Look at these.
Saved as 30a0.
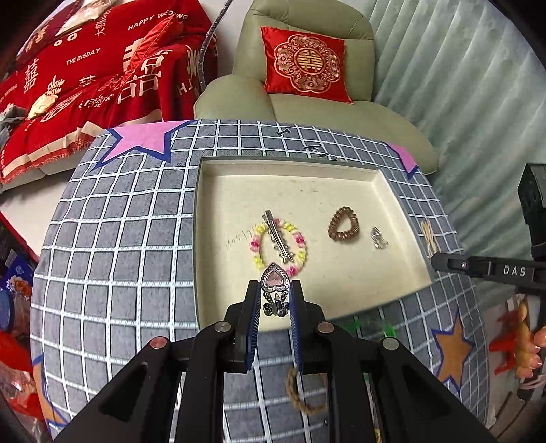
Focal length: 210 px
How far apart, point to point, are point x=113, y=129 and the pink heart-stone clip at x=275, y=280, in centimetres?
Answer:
The distance from point x=113, y=129 to the pink heart-stone clip at x=275, y=280 is 45.3 cm.
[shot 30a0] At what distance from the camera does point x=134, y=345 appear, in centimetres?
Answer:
Point x=134, y=345 is at a depth of 15.2 cm.
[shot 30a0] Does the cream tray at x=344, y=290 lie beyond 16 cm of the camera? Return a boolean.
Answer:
True
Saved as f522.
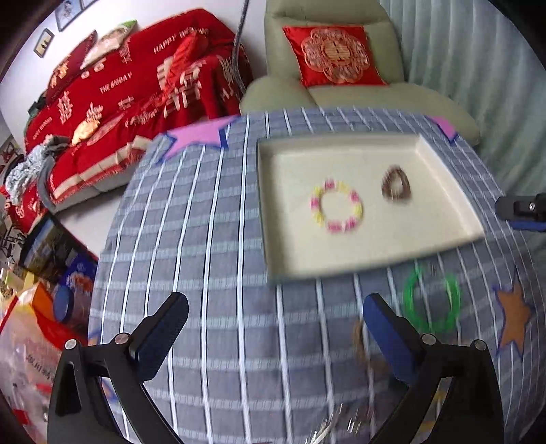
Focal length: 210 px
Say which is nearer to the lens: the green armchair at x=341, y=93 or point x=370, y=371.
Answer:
In the depth comparison of the green armchair at x=341, y=93 and point x=370, y=371, the closer one is point x=370, y=371.
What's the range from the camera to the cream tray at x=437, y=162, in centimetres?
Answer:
Measured from the camera, the cream tray at x=437, y=162 is 25.1 cm away.
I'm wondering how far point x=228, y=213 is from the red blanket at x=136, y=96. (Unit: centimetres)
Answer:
Going straight from the red blanket at x=136, y=96 to point x=228, y=213 covers 139.1 cm.
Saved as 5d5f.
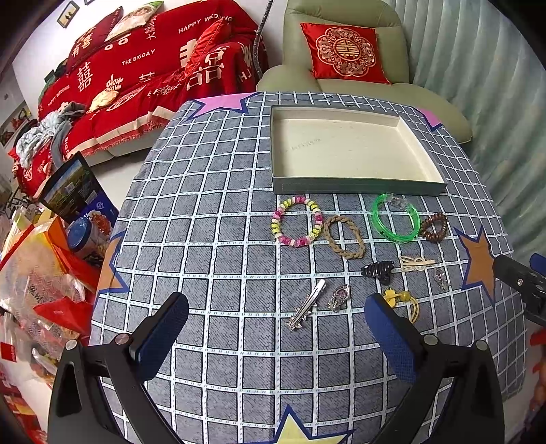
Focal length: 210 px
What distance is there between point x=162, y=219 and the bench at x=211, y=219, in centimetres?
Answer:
The 3D distance between point x=162, y=219 and the bench at x=211, y=219 comes to 8.2 cm.
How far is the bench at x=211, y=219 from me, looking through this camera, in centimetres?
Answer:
The scene depth at the bench at x=211, y=219 is 27.3 cm.
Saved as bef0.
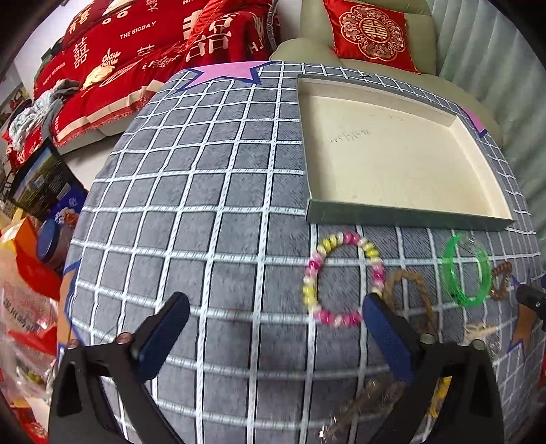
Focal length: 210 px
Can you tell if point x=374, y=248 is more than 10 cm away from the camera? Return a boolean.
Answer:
True
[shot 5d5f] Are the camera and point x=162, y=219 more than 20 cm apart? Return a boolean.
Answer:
True
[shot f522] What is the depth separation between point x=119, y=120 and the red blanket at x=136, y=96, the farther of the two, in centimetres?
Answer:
Behind point x=119, y=120, at a greater camera distance, sits the red blanket at x=136, y=96, by 18.0 cm.
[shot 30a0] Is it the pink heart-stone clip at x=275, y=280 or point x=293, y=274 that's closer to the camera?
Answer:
Between the pink heart-stone clip at x=275, y=280 and point x=293, y=274, the one that comes first in depth is the pink heart-stone clip at x=275, y=280.
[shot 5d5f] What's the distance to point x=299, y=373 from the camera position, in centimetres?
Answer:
The distance from the camera to point x=299, y=373 comes out to 18.0 cm.
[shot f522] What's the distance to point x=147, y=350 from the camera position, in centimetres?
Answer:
Looking through the camera, point x=147, y=350 is about 6.1 cm away.
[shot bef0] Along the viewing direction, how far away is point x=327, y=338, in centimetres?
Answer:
The estimated depth of point x=327, y=338 from the camera is 13.2 cm.
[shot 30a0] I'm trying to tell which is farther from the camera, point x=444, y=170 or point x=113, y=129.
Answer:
As for point x=444, y=170 and point x=113, y=129, the farther away is point x=444, y=170.
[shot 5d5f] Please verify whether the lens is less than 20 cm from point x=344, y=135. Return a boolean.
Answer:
False
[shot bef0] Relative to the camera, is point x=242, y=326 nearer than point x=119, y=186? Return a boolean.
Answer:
True
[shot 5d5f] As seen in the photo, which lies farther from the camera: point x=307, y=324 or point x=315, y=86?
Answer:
Between point x=307, y=324 and point x=315, y=86, the object deeper in the scene is point x=315, y=86.
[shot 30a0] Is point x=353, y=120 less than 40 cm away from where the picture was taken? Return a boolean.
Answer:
False
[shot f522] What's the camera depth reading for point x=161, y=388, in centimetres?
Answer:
Along the camera's viewing axis, point x=161, y=388 is 15.2 cm out.
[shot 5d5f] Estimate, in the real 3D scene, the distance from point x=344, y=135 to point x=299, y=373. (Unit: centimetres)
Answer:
The 3D distance between point x=344, y=135 and point x=299, y=373 comes to 38.7 cm.
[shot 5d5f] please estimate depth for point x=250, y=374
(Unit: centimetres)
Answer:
Point x=250, y=374 is at a depth of 18.1 cm.
